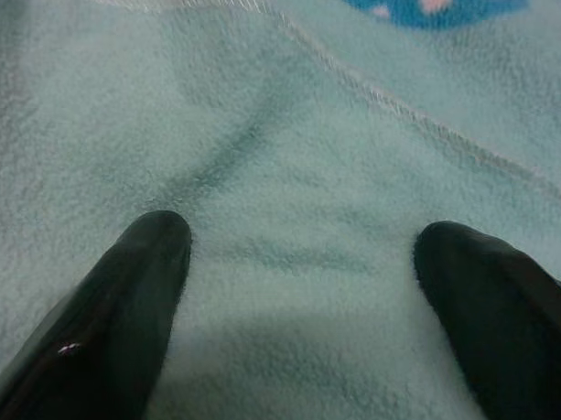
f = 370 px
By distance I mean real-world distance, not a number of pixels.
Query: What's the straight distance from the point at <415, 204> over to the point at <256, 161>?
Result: 4.6 centimeters
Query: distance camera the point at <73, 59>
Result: 10.0 centimeters
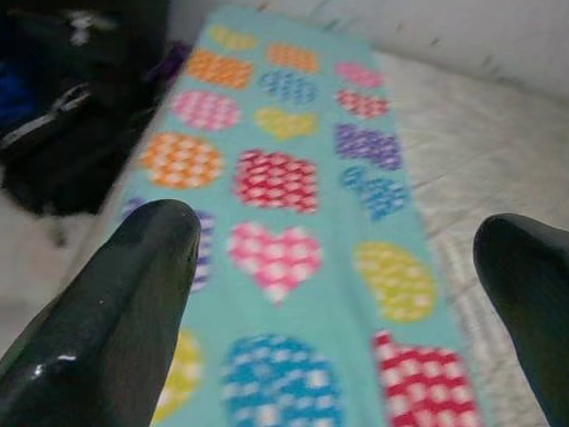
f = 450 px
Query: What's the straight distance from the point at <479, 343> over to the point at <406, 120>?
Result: 59.5 centimeters
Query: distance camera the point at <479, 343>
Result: 57.6 centimeters
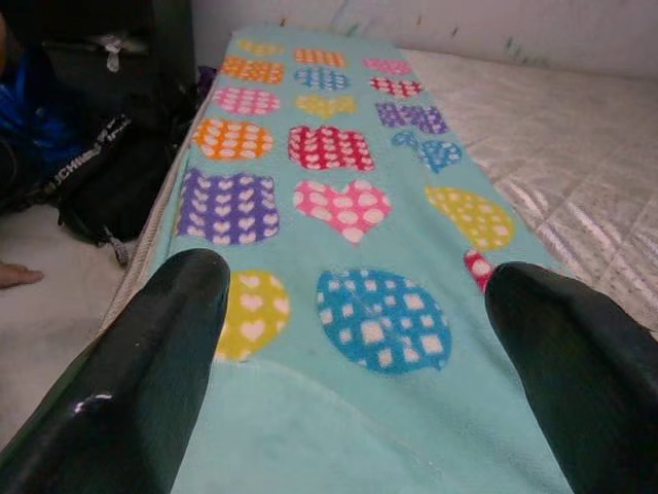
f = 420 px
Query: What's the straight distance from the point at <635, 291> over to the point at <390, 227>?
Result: 30.2 centimeters
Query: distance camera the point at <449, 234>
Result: 51.3 centimeters
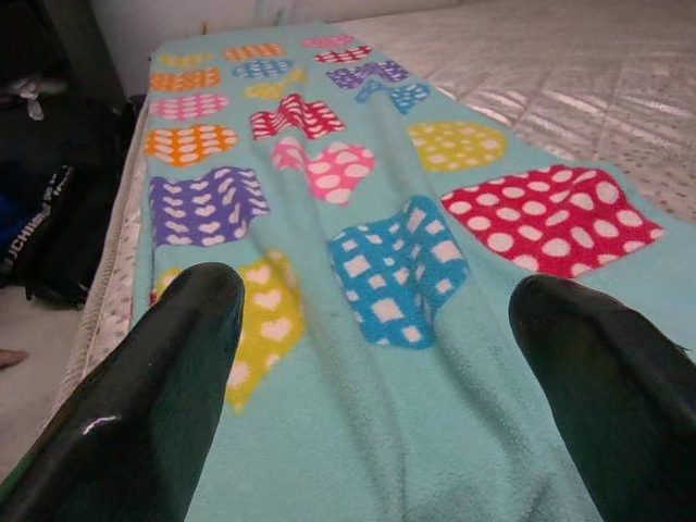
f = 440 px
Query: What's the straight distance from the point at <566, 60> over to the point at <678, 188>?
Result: 47.4 centimeters
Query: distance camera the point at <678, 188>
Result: 40.3 centimeters
